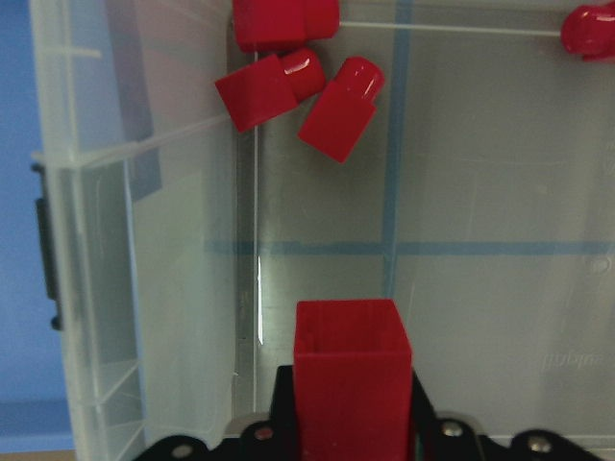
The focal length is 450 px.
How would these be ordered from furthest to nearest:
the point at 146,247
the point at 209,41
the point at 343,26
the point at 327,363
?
the point at 343,26, the point at 209,41, the point at 146,247, the point at 327,363

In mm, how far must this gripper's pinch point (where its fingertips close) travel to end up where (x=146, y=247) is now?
92

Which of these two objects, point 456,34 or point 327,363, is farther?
point 456,34

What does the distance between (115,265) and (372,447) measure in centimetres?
9.8

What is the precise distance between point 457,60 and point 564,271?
172 mm

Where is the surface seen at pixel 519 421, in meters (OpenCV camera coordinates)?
(0.171, 0.155, 0.363)

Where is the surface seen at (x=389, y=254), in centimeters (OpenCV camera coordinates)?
(5.7, 1.5, 31.7)

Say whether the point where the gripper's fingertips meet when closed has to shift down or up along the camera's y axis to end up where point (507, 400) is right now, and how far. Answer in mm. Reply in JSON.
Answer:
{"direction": "down", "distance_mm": 77}

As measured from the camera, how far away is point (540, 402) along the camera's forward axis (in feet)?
1.18

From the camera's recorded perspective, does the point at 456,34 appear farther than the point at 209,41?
Yes

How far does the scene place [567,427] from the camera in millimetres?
367

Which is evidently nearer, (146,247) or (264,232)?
(146,247)

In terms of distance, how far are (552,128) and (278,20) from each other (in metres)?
0.19

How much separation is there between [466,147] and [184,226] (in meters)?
0.19

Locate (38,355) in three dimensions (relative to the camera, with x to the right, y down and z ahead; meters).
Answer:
(-0.204, 0.093, 0.334)

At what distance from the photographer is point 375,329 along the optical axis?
0.14 m

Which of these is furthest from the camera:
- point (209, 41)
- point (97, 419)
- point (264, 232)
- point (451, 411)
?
point (451, 411)

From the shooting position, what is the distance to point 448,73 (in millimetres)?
280

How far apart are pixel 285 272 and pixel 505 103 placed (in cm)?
18.5

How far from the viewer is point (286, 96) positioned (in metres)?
0.25

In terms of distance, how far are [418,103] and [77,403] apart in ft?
0.80

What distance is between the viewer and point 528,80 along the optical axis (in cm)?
28.3

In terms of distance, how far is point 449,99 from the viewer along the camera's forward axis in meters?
0.28

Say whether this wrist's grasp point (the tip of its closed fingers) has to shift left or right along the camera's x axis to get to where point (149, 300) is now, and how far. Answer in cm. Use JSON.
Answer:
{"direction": "left", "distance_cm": 7.7}

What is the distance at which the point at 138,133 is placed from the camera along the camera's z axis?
6.25 inches

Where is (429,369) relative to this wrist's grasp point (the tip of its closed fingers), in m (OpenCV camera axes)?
(0.080, 0.049, 0.186)

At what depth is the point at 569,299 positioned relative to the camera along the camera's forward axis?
0.33m
